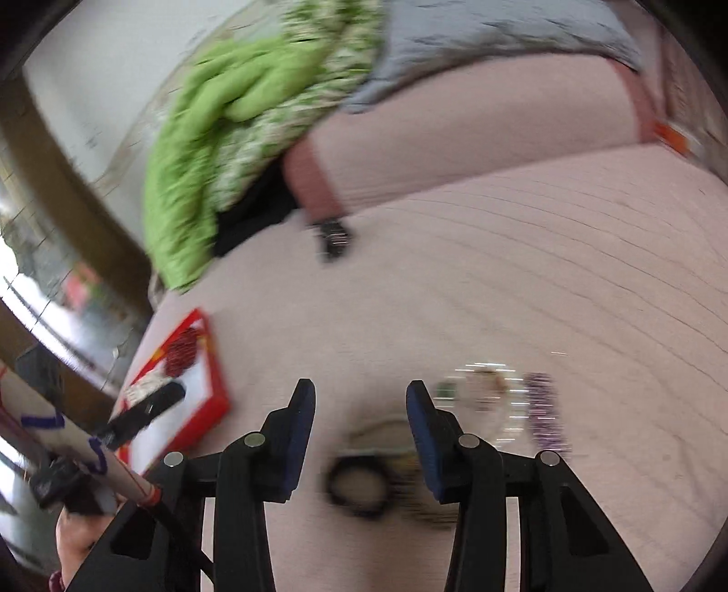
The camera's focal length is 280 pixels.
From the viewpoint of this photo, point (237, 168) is 0.473 meters away.
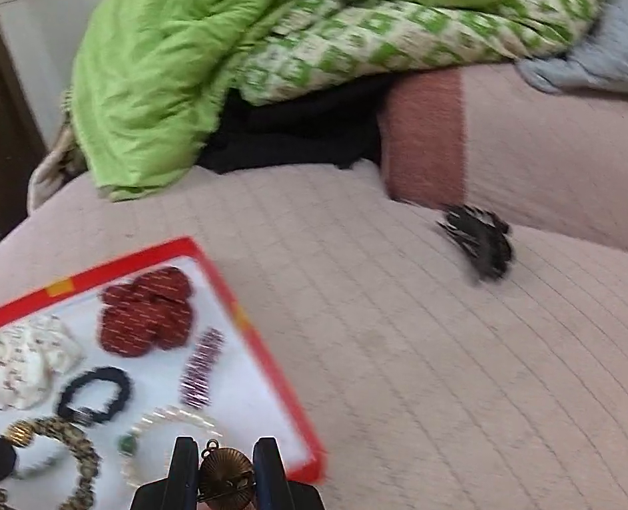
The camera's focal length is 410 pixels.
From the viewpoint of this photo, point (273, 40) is 0.519 meters away.
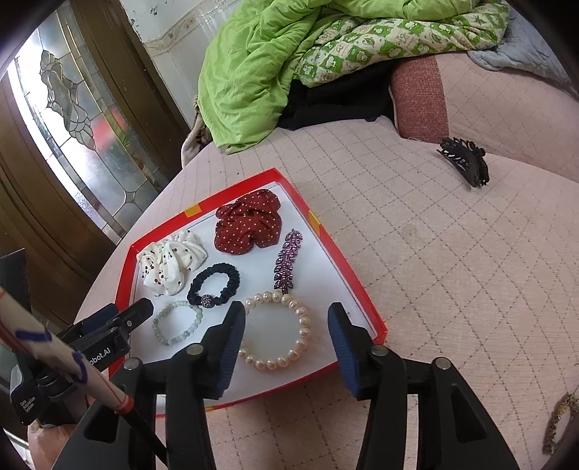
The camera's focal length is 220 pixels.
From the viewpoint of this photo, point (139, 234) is 0.396 meters away.
